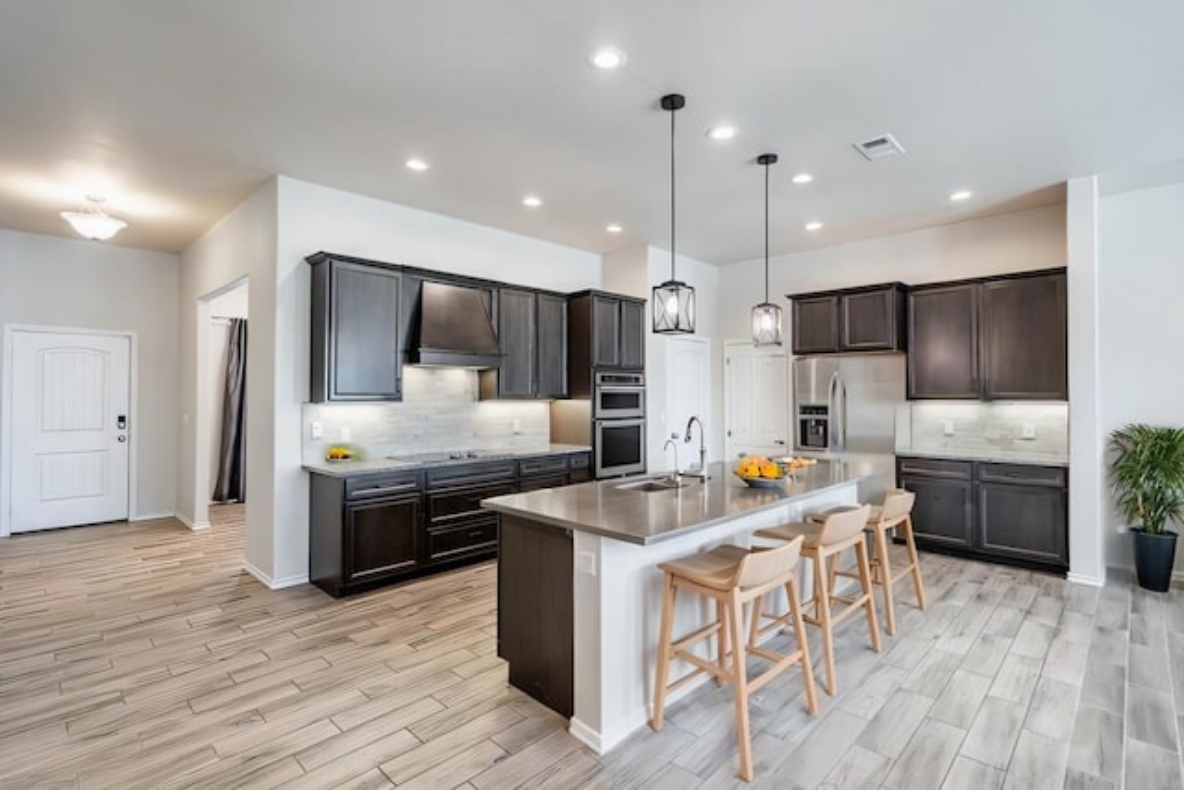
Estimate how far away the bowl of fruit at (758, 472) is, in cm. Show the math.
Edge pixels: (734, 468), (788, 479)
Real span ≈ 30.7 cm
Span in the image = sqrt((788 - 734)^2 + (479 - 468)^2) = 55 px
Focal length ≈ 580 px
Depth = focal length * real span / span in the image = 580 * 30.7 / 55 = 323.7 cm
